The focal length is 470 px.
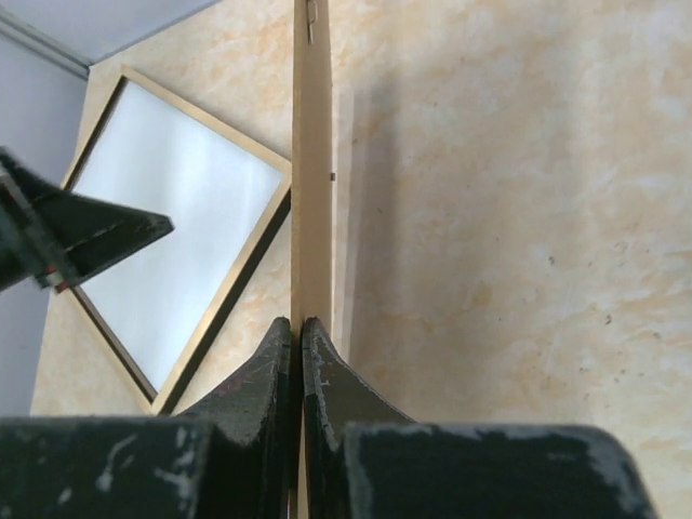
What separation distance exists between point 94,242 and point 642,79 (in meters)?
0.42

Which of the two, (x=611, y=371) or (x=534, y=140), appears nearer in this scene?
(x=611, y=371)

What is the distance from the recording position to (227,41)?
62.3cm

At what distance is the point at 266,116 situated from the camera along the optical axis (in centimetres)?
55.5

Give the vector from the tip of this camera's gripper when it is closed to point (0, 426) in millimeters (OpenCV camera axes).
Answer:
(-9, -10, -117)

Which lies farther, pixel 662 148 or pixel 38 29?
pixel 38 29

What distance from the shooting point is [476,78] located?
1.413ft

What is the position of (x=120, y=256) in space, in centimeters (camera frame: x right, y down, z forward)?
(-16.4, -0.2, 32.7)

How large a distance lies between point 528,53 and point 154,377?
0.53 meters

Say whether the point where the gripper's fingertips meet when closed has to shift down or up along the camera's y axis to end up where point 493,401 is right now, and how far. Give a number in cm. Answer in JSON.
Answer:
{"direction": "down", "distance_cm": 8.7}

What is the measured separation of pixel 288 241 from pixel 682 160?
340 millimetres

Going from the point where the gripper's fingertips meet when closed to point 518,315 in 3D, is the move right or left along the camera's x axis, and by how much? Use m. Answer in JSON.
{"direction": "right", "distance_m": 0.147}

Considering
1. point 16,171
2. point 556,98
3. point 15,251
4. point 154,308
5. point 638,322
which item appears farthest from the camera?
point 154,308

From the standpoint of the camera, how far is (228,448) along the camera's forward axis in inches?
1.56

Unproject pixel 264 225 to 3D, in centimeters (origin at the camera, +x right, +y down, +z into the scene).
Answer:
(-9.1, -3.8, 51.6)

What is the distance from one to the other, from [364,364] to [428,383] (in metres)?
0.06

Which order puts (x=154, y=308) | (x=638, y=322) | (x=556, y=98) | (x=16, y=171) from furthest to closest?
(x=154, y=308) → (x=556, y=98) → (x=638, y=322) → (x=16, y=171)

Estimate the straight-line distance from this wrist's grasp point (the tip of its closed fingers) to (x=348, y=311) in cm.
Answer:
29.6

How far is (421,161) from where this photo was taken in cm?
44.0

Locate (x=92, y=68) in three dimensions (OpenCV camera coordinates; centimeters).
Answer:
(-45.4, -34.2, 80.1)

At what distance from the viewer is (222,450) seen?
0.04m

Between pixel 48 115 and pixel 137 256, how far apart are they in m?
0.39

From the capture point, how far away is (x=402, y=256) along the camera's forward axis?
0.43 meters

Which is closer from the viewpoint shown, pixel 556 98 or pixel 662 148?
pixel 662 148

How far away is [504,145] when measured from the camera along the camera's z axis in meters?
0.41

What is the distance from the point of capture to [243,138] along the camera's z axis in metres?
0.56

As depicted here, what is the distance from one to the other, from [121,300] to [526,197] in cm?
51.9
